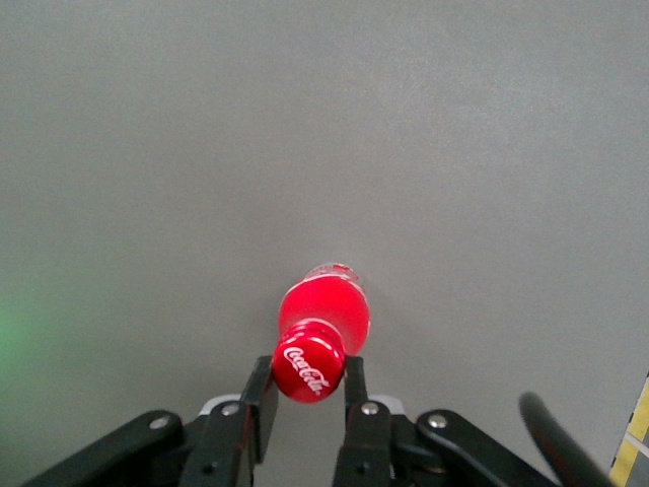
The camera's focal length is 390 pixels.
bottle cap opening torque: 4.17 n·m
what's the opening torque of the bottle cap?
4.17 n·m
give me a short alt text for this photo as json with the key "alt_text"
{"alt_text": "a black gripper at a red coca-cola bottle on a grey surface"}
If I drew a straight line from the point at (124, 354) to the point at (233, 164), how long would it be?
0.196 m
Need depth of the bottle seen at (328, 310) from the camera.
0.161 m
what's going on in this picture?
a black robot gripper is at a red-capped coca-cola bottle over a plain grey surface.
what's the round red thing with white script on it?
a bottle cap
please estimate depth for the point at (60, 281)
0.346 m
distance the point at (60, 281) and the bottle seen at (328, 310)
0.302 m
